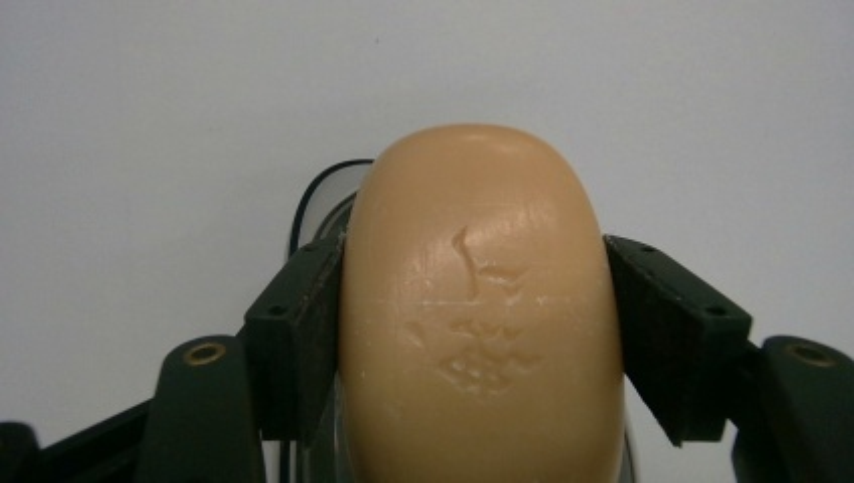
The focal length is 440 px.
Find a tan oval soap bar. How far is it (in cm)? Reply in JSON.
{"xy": [482, 365], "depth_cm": 7.5}
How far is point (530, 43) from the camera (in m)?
0.24
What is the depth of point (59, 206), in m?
0.18
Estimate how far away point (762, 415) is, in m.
0.06
